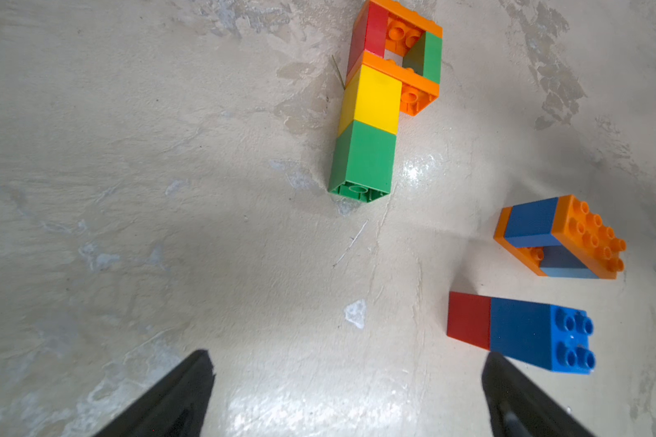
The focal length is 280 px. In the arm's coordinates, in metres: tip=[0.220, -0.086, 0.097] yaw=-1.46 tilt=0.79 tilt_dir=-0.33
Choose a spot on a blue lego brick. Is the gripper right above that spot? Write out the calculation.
Blue lego brick: at (540, 334)
Spot straight below the gripper: (296, 327)
Gap right in the image ≈ 0.118 m
Gap up in the image ≈ -0.001 m
Image right, in the arm's axes = (cos(yaw), sin(yaw)) = (cos(-1.46), sin(-1.46)) = (0.111, -0.994)
Image up, in the arm's axes = (-sin(yaw), cos(yaw)) = (0.994, 0.111)
Move = gap right * image right + gap up * image up = 0.118 * (0.111, -0.994) + (-0.001) * (0.994, 0.111) = (0.012, -0.117) m
New position = tip + move = (0.220, -0.086) + (0.012, -0.117) = (0.232, -0.203) m
Distance to move = sqrt(0.012^2 + (-0.117)^2) = 0.118 m
Lined up (within 0.02 m)? 0.118 >= 0.02, so no
